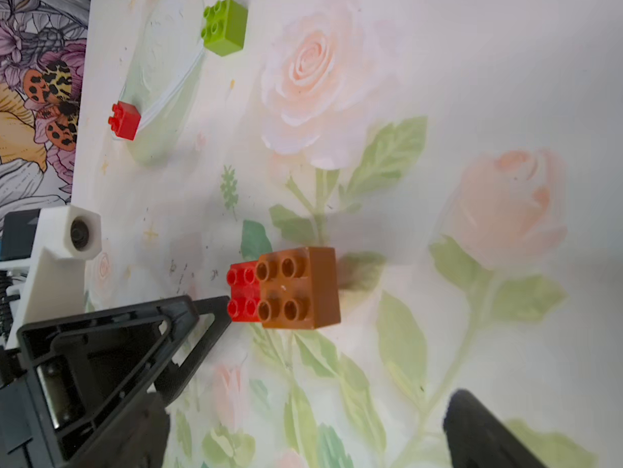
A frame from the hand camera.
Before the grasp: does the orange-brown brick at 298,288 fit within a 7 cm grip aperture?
yes
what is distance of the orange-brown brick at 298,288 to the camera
~17.9 cm
